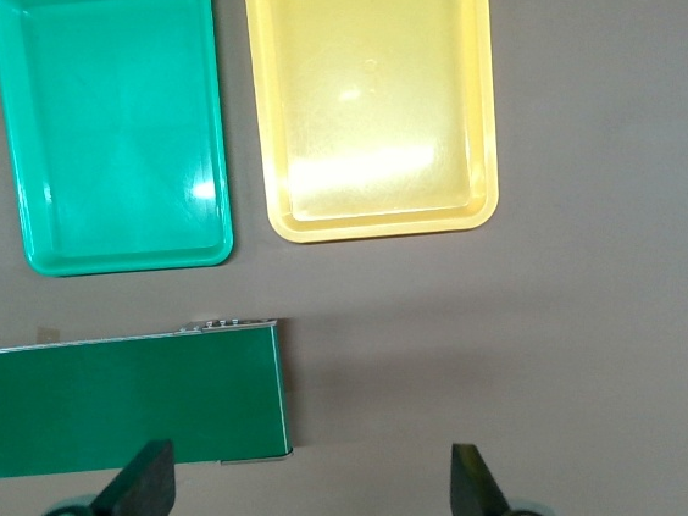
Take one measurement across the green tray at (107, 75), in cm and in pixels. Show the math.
True size ~ 25.1 cm
Opposite edges: (8, 136), (219, 116)
Size in the image = sqrt((219 - 8)**2 + (136 - 116)**2) = 212 px
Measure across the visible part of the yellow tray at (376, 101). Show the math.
True size ~ 26.5 cm
Opposite edges: (259, 116), (493, 104)
Size in the image = sqrt((493 - 259)**2 + (116 - 104)**2) = 234 px
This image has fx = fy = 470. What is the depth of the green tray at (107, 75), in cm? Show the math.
Distance from the camera = focal length * true size / size in the image = 470 * 25.1 / 212 = 55.6 cm
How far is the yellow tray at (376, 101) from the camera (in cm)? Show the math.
Distance from the camera = focal length * true size / size in the image = 470 * 26.5 / 234 = 53.2 cm
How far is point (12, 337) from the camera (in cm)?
59.9
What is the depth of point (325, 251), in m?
0.575
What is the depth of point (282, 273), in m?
0.580
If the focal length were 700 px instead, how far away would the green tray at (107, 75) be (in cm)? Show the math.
Distance from the camera = focal length * true size / size in the image = 700 * 25.1 / 212 = 82.9 cm
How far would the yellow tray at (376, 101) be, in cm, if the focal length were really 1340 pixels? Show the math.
Distance from the camera = focal length * true size / size in the image = 1340 * 26.5 / 234 = 151.8 cm
